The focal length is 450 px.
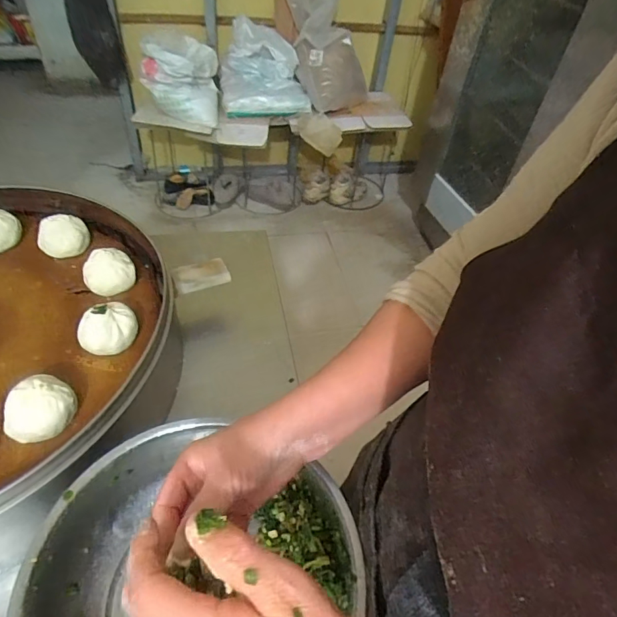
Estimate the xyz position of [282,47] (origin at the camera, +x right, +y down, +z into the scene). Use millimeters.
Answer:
(-100, -1016, 1746)

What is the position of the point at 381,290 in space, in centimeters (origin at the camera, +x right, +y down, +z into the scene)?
(29.1, -7.0, 178.5)

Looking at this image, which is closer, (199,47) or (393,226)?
(199,47)

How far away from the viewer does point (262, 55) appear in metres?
1.720

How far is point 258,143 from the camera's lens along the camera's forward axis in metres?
1.825

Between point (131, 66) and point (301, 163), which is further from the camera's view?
point (301, 163)

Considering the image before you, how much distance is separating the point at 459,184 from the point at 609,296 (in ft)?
5.864

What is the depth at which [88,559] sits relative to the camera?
0.391m

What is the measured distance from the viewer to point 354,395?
34.9 centimetres

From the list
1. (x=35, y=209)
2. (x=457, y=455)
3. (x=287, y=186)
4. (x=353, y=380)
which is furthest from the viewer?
(x=287, y=186)

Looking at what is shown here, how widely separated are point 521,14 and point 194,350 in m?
1.388

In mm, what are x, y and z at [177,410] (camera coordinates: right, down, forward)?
(-158, 124, 544)

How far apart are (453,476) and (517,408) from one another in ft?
0.156

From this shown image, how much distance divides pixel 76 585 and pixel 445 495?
33.9 cm

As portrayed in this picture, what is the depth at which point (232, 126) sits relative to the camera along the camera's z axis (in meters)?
1.748

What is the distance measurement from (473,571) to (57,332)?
19.15 inches

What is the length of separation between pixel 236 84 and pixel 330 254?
2.497ft

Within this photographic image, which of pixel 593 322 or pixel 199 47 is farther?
pixel 199 47

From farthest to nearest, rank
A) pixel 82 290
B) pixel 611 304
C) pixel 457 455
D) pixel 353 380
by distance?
pixel 82 290
pixel 353 380
pixel 457 455
pixel 611 304

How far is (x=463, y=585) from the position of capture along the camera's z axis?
0.188 meters

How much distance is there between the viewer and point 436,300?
14.33 inches

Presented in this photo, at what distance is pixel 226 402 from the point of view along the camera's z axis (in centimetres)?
56.0

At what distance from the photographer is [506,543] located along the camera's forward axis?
0.571ft
